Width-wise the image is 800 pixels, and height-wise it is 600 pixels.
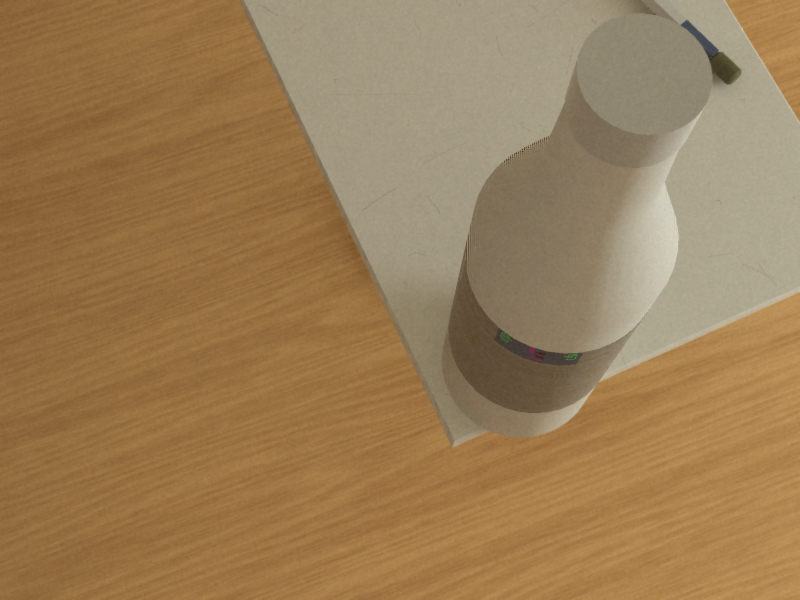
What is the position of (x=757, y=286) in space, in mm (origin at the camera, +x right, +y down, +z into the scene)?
(144, -5, 509)

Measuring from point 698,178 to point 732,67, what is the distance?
5.1cm

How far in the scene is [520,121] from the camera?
529mm

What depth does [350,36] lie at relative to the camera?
540mm

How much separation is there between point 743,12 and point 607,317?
41.1 cm

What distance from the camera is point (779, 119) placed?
1.750 ft

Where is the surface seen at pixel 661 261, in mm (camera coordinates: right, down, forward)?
(72, -11, 348)

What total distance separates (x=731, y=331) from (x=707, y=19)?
0.561 feet

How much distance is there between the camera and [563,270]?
0.336 meters

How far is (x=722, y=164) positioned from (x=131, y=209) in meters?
0.302

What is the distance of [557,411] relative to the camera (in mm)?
451

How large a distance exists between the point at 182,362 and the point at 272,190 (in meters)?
0.103

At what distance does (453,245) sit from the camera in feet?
1.674

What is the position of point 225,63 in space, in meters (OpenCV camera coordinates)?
(-0.094, -0.128, 0.683)

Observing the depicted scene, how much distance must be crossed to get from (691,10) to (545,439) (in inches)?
8.46

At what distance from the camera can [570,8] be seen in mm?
548

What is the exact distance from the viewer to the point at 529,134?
0.527 meters

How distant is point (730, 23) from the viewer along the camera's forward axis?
0.548 metres

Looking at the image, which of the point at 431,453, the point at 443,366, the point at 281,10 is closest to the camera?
the point at 443,366

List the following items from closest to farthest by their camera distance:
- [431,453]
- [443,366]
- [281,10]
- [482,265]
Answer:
[482,265] < [443,366] < [281,10] < [431,453]

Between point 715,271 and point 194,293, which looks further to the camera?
point 194,293

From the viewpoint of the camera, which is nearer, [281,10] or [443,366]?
[443,366]

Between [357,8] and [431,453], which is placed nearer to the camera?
[357,8]
